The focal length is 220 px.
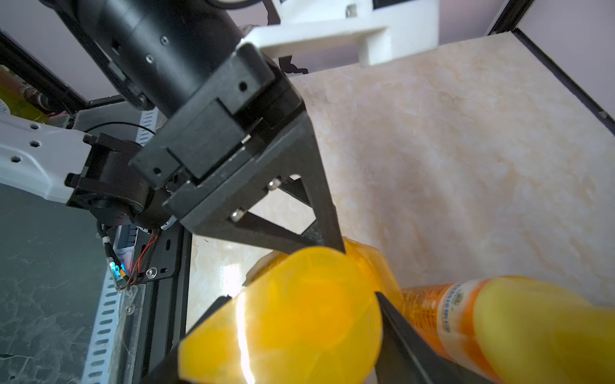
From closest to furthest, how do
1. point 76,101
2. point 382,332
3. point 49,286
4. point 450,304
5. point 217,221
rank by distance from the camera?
point 382,332
point 217,221
point 450,304
point 49,286
point 76,101

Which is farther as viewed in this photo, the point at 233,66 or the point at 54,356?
the point at 54,356

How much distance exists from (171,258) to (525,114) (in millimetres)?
634

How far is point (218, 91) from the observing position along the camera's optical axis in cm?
7.4

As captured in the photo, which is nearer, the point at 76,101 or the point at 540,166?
the point at 540,166

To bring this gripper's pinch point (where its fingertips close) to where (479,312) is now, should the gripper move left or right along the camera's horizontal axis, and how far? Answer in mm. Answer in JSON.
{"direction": "right", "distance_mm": 94}

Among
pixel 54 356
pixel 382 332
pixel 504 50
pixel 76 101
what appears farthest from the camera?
pixel 76 101

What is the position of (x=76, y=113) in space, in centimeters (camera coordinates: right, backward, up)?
(-52.5, -50.4, 15.6)

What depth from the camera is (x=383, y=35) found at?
96mm

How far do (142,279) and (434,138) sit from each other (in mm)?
516

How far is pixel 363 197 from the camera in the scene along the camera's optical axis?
1.133 ft

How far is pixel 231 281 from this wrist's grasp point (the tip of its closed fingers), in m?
0.253

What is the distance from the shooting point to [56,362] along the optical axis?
11.37 inches

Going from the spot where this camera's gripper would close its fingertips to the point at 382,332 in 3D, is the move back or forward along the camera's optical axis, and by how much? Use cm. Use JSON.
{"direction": "back", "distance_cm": 2.4}

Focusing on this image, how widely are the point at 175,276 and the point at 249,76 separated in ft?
1.120

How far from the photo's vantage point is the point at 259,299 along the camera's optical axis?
0.181 feet

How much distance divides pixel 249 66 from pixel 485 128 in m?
0.459

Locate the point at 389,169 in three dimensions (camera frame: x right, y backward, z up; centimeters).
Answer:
(15.2, -36.2, 2.4)

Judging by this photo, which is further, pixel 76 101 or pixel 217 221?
pixel 76 101

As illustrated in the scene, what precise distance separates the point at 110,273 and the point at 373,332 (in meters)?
0.426

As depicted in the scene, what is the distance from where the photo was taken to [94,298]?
321mm

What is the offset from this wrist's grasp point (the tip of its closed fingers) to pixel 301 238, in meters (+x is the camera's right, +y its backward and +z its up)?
(0.000, -0.024, 0.023)

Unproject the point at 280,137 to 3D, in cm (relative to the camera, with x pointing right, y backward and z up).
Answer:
(-0.7, -8.2, 1.7)

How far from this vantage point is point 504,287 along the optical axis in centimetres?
11.1

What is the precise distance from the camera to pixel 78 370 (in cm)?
28.3

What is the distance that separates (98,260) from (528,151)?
71.4 cm

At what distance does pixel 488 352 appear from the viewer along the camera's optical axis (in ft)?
0.347
